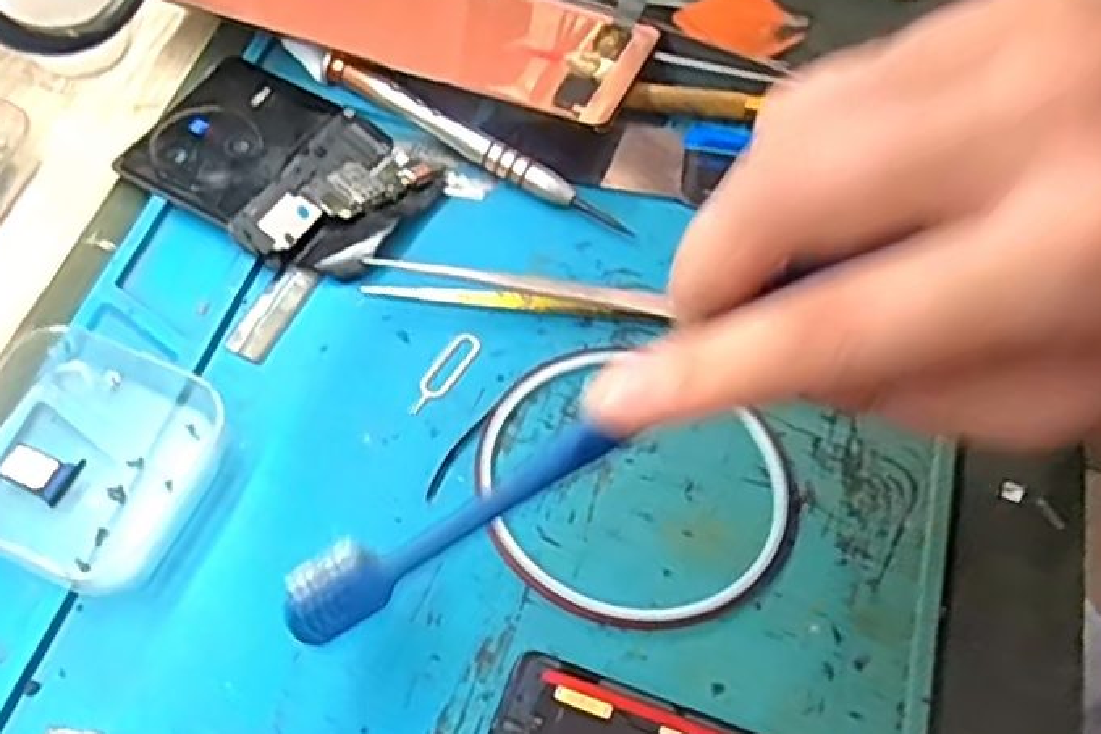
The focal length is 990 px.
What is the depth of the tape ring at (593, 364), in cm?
26.7
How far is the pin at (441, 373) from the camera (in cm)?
28.5
